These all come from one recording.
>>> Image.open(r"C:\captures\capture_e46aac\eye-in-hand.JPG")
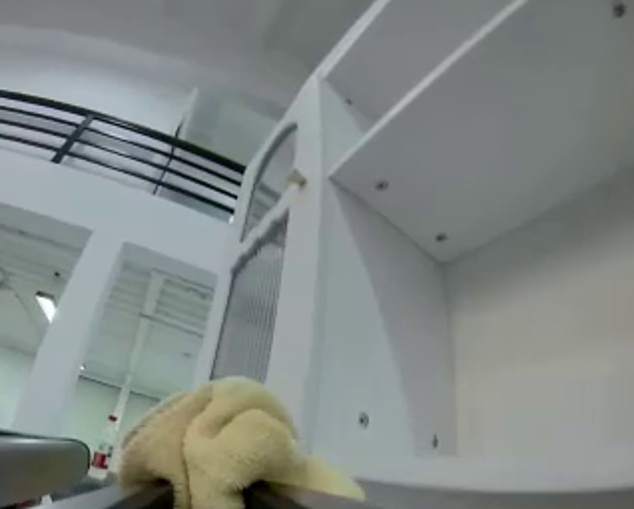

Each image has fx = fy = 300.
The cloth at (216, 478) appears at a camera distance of 3.1 in.
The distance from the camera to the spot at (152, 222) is 72.3 in.
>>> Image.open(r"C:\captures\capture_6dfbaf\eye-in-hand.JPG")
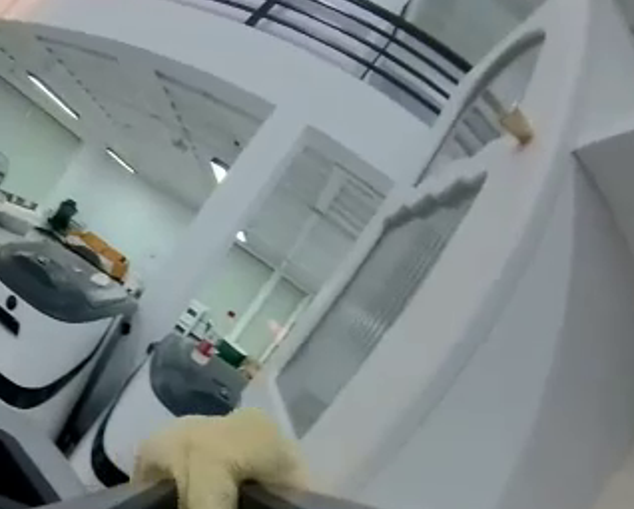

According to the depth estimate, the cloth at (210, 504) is 2.9 in from the camera.
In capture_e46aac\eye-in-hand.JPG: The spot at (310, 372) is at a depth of 8.9 in.
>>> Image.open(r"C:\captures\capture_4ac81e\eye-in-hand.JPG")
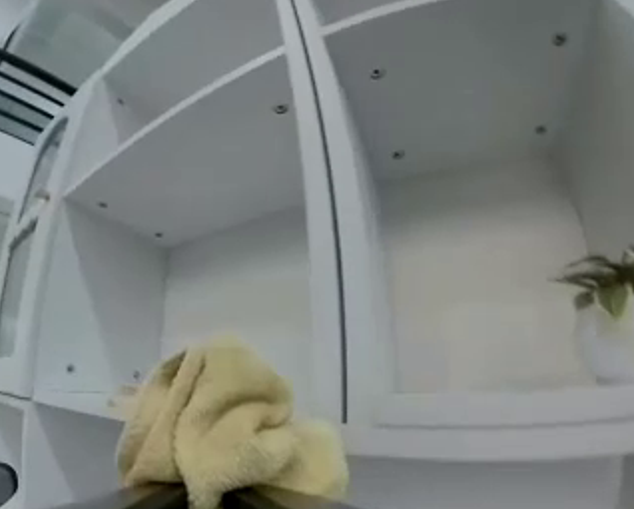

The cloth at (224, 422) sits 3.6 in from the camera.
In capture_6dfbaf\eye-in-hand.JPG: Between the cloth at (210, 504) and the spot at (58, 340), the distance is 41.3 in.
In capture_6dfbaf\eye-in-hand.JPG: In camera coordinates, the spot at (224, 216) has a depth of 62.9 in.
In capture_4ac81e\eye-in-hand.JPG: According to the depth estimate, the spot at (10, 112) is 59.9 in from the camera.
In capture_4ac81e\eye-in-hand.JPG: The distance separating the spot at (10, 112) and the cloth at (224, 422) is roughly 112.7 in.
